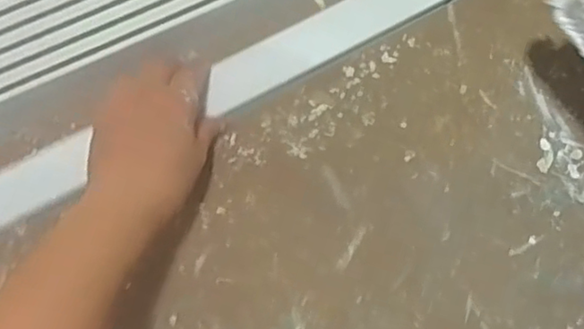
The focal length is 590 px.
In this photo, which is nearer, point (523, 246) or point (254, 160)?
point (523, 246)

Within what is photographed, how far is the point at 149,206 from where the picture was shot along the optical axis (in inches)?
15.40

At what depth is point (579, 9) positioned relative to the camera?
1.166 ft

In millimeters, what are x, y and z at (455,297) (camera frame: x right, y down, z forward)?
(120, 99, 416)

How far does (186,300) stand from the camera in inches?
18.18

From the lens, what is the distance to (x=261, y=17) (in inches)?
20.19

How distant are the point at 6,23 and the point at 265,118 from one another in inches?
8.31

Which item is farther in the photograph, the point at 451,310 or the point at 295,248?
the point at 295,248

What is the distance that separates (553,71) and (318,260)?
0.805 feet

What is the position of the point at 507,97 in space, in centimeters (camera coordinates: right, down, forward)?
(17.5, -5.5, 45.6)

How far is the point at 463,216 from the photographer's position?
43.1 cm

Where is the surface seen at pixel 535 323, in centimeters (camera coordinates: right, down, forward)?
(17.6, 11.6, 39.7)

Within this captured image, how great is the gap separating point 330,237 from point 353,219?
0.022m

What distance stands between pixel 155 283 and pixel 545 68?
1.147 ft

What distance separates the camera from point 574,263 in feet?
1.323

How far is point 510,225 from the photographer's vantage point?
42.3 cm

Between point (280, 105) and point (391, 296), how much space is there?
17.9 cm

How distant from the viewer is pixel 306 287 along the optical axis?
0.444m

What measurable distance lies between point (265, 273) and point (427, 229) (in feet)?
0.416

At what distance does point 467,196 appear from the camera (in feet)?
1.428
